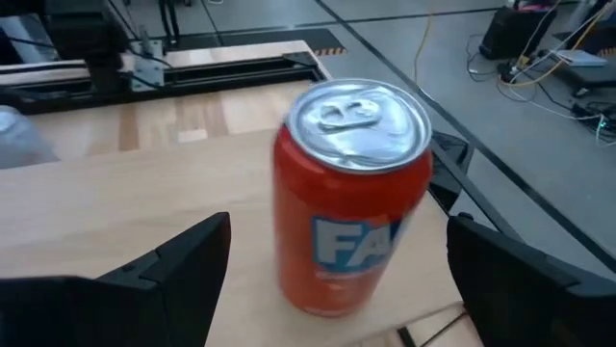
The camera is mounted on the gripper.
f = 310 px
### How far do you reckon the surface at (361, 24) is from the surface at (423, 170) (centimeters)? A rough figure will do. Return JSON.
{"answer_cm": 330}

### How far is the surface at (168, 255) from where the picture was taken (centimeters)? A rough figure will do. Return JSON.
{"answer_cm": 7}

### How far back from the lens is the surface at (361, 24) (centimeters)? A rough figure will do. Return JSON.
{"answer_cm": 303}

